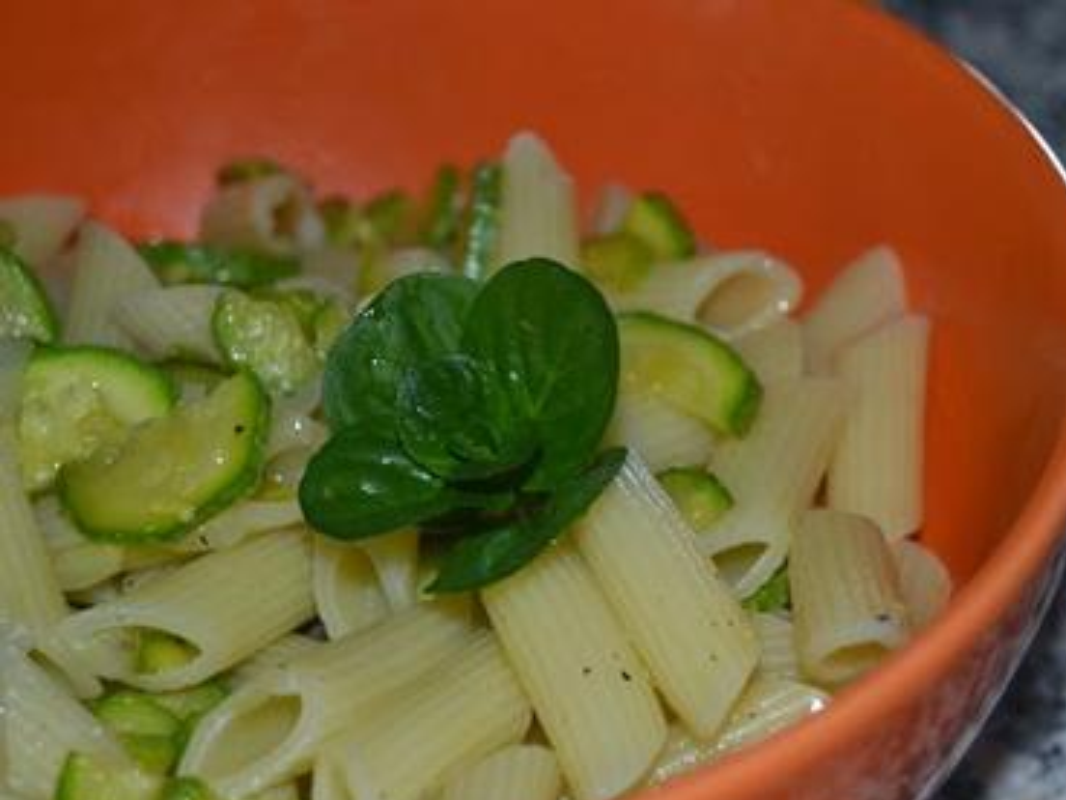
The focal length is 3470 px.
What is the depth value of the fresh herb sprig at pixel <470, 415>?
477 mm
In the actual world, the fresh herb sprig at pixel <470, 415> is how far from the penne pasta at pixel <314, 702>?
45 mm
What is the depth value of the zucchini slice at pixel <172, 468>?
499 mm
